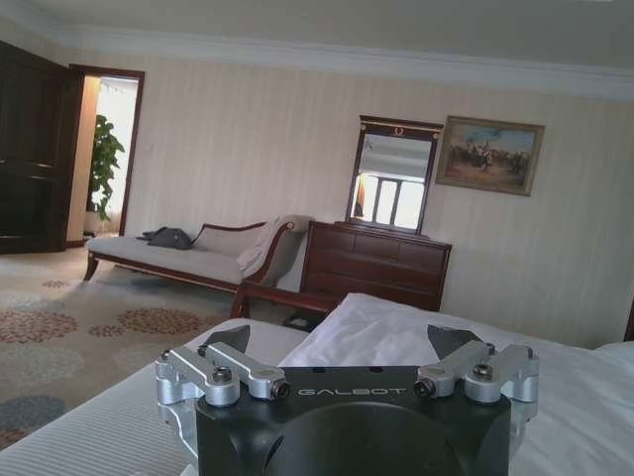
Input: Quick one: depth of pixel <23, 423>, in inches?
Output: around 57.2 inches
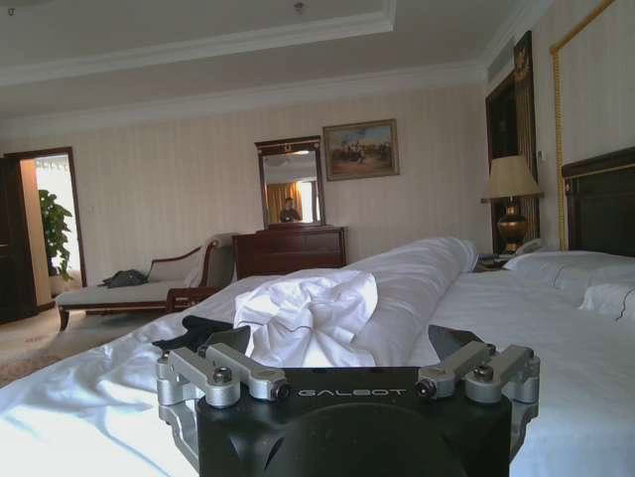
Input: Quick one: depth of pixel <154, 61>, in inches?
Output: around 136.8 inches
